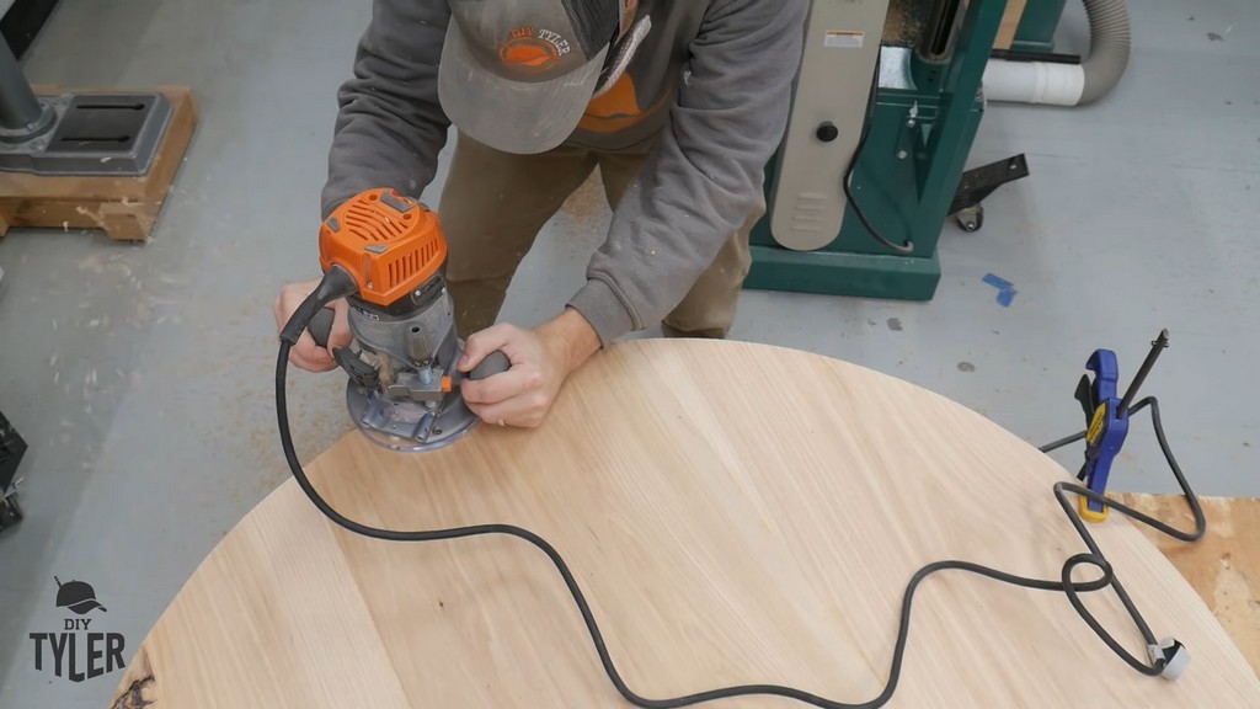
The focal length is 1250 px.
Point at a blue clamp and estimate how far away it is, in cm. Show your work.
Position in the image: (1101, 427)
Endpoints: (1095, 521), (1105, 350)
Apparent size = √((1105 − 1095)² + (521 − 350)²) = 171 px
Physical size ≈ 17.2 cm
Depth = focal length × physical size ÷ apparent size = 1250 × 17.2 ÷ 171 = 125.7 cm
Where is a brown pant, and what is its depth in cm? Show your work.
Position in the image: (527, 204)
Endpoints: (441, 202), (743, 277)
Apparent size = √((743 − 441)² + (277 − 202)²) = 311 px
Physical size ≈ 41.5 cm
Depth = focal length × physical size ÷ apparent size = 1250 × 41.5 ÷ 311 = 166.8 cm
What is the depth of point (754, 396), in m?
1.322
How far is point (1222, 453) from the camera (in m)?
2.068
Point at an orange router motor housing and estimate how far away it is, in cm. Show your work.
Position in the image: (383, 244)
Endpoints: (320, 227), (444, 261)
Apparent size = √((444 − 320)² + (261 − 227)²) = 129 px
Physical size ≈ 11.4 cm
Depth = focal length × physical size ÷ apparent size = 1250 × 11.4 ÷ 129 = 110.5 cm
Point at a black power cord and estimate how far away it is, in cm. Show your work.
Position in the image: (1063, 584)
Endpoints: (289, 463), (1170, 652)
Apparent size = √((1170 − 289)² + (652 − 463)²) = 901 px
Physical size ≈ 82.1 cm
Depth = focal length × physical size ÷ apparent size = 1250 × 82.1 ÷ 901 = 113.9 cm
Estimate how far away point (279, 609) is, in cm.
116.0
